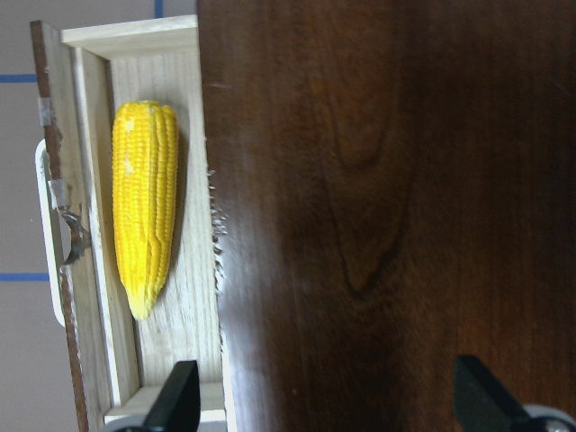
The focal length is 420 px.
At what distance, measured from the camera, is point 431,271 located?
0.291 meters

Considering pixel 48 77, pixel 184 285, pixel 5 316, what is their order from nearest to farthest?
pixel 48 77
pixel 184 285
pixel 5 316

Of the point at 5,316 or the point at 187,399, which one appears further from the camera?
the point at 5,316

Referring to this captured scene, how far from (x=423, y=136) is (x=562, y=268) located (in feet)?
0.441

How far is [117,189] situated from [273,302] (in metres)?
0.161

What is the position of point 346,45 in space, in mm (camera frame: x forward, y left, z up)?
(283, -38, 117)

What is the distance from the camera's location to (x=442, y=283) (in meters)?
0.292

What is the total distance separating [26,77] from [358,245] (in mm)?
461

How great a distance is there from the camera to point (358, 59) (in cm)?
28.3

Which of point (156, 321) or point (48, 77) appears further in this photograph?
point (156, 321)

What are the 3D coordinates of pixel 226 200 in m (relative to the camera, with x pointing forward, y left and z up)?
(0.289, 0.044, 0.012)

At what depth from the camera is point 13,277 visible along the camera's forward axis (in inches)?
20.18

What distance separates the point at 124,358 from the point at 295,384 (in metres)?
0.167

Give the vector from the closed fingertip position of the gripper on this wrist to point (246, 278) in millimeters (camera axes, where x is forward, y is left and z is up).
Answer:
(132, 43, 15)

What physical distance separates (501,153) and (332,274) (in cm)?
14.3

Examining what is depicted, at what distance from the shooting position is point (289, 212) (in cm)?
29.0

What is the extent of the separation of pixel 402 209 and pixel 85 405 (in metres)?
0.285

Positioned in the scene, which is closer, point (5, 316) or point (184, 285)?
point (184, 285)

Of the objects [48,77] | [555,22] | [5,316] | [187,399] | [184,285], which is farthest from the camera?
[5,316]

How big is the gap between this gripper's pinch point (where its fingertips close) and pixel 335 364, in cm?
14.5

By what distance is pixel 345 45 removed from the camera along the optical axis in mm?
283

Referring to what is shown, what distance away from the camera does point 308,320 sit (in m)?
0.294

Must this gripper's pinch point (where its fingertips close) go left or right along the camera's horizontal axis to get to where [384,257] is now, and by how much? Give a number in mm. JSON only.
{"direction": "right", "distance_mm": 53}

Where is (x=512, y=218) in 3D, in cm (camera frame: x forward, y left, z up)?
(28.9, -15.4, 0.0)

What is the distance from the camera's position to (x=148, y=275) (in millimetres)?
348

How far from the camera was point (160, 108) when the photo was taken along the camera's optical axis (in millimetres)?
341

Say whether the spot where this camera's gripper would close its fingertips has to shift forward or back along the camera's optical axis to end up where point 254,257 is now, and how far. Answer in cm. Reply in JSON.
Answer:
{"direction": "forward", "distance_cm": 13.1}
